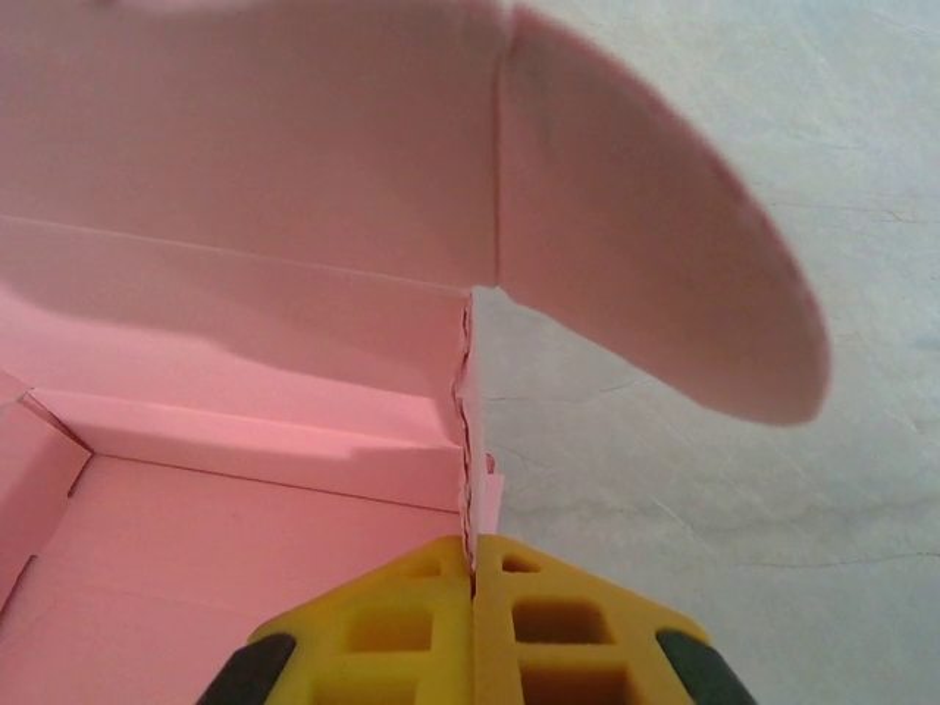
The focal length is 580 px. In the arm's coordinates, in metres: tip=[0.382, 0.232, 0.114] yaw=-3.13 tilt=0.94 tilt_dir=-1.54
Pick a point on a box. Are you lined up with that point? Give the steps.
Box: at (265, 381)
Where the gripper would land if lowered straight down: (479, 611)
Error right in the image ≈ -0.048 m
Error up in the image ≈ 0.047 m
Image right, in the arm's axes = (cos(yaw), sin(yaw)) = (cos(-3.13), sin(-3.13)) = (-1.000, -0.012)
Image up, in the arm's axes = (-sin(yaw), cos(yaw)) = (0.012, -1.000)
Move = error right · image right + error up · image up = -0.048 · (-1.000, -0.012) + 0.047 · (0.012, -1.000) = (0.049, -0.046) m
New position = tip + move = (0.382, 0.232) + (0.049, -0.046) = (0.431, 0.186) m
Distance to move = √(0.049² + (-0.046)²) = 0.067 m
Lined up (within 0.02 m)? 0.067 ≥ 0.02, so no
